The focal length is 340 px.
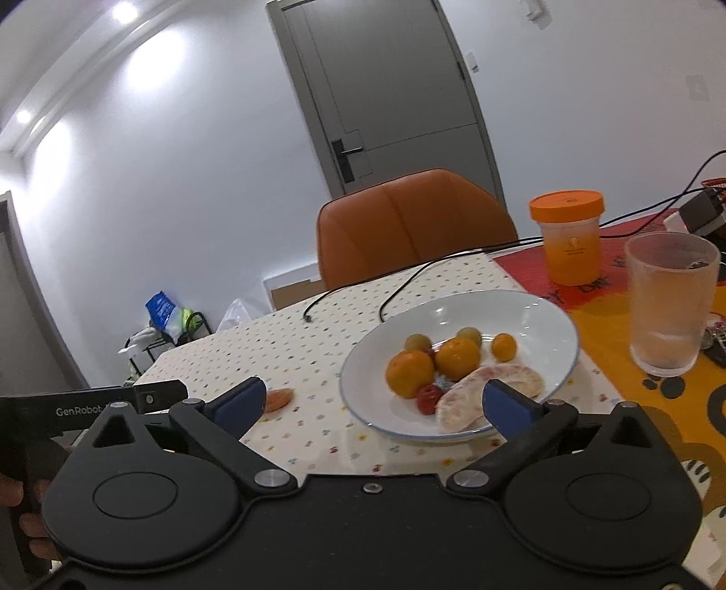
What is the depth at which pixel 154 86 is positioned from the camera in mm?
1404

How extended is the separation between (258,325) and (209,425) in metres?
0.56

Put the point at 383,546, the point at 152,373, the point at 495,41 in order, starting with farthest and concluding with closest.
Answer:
the point at 495,41 → the point at 152,373 → the point at 383,546

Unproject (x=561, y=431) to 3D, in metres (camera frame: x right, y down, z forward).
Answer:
(0.047, 0.033, 0.071)

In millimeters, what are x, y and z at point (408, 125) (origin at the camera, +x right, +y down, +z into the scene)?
(182, -891, 1568)

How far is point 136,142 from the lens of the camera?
152.5cm

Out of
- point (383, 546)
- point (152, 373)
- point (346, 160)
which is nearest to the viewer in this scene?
point (383, 546)

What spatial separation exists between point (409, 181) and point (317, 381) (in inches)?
23.35

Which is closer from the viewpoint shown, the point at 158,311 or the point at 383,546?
the point at 383,546

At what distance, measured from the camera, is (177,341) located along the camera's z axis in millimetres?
1766

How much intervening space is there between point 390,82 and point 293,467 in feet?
5.78

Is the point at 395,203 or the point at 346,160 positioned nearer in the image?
the point at 395,203

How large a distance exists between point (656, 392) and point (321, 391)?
319 mm

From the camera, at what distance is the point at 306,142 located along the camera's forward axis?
1.60 metres

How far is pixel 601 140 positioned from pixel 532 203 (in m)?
0.65

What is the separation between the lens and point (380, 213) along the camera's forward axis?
76.0cm

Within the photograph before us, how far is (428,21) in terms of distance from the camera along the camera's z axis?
133.8 centimetres

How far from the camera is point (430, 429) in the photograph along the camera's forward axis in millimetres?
243

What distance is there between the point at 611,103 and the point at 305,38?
1.51 meters

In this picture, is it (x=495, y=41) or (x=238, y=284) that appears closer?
(x=495, y=41)

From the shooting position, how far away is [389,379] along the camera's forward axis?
0.28 meters

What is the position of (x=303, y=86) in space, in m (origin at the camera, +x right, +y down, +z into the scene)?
(-0.357, -1.102, 1.479)

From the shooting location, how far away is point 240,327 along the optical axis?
0.63 m
